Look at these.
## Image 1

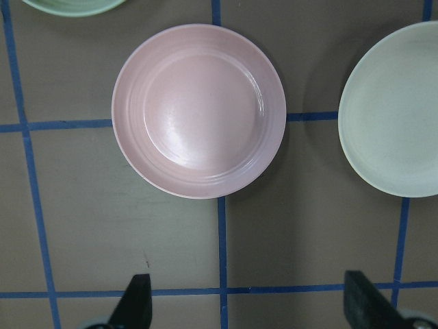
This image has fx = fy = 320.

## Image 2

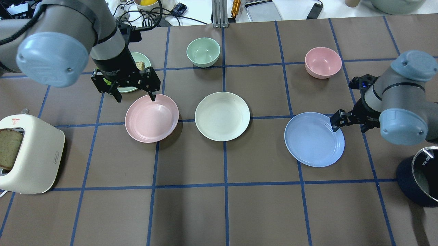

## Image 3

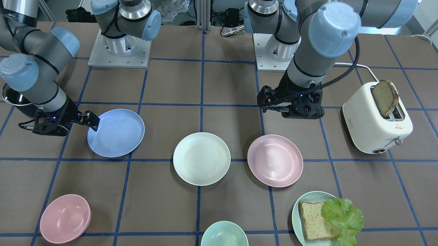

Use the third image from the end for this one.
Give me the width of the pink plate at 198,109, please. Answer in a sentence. My estimate is 202 millimetres.
